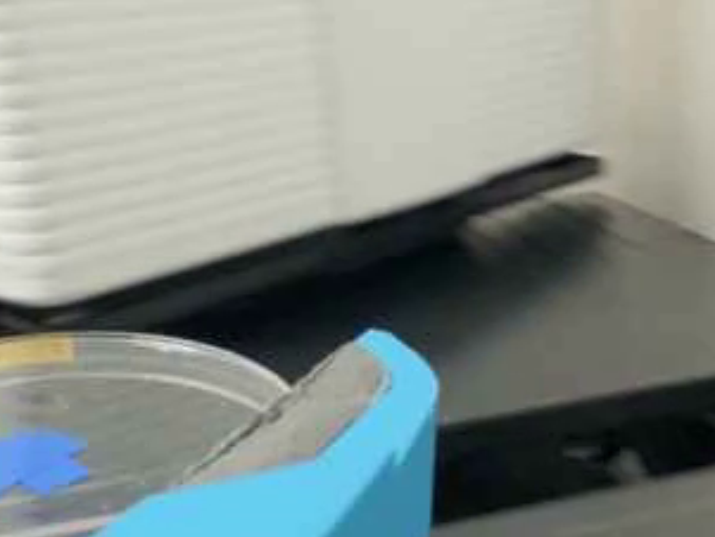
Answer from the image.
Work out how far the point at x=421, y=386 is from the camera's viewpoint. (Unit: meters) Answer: 0.117 m
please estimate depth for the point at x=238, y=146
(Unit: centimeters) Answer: 36.1 cm
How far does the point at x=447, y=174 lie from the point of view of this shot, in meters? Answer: 0.439 m
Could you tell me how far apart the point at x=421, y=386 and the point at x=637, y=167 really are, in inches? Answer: 20.2 in
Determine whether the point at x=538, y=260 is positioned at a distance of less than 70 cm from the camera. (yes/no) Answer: Yes
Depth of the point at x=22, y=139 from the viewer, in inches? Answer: 12.3 in
